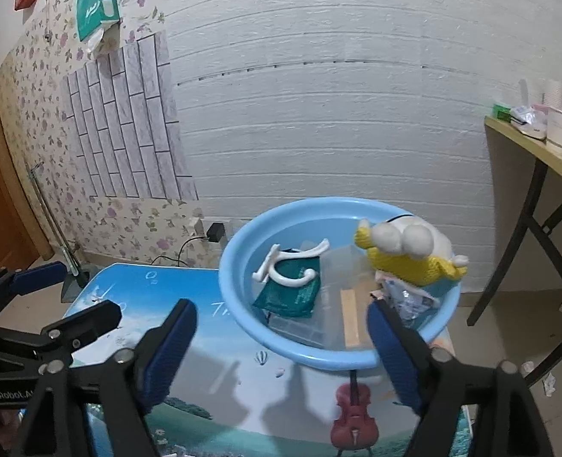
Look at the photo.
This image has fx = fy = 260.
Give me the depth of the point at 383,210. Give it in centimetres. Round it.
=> 34 cm.
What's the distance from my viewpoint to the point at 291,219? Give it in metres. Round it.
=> 0.36 m.
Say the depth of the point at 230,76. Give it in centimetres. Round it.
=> 62 cm.
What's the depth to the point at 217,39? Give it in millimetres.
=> 557 mm.
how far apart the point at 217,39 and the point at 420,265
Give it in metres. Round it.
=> 0.71 m.
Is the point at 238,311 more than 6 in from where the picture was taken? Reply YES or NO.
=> YES.
